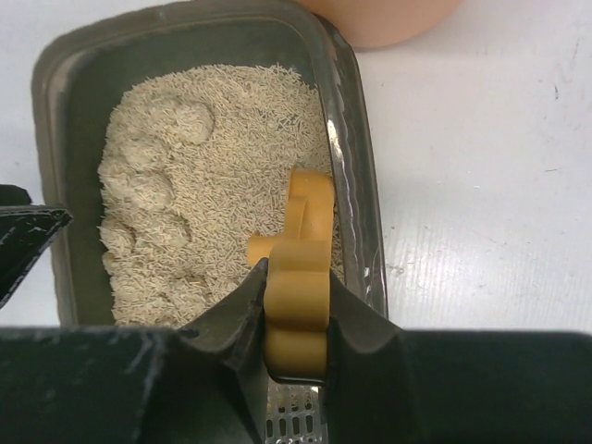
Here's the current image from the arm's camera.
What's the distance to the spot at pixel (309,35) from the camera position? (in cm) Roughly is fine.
23cm
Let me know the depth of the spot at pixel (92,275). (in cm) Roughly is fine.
31cm
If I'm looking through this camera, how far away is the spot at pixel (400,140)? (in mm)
328mm
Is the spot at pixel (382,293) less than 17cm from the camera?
No
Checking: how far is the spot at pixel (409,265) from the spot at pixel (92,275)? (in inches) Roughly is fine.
11in
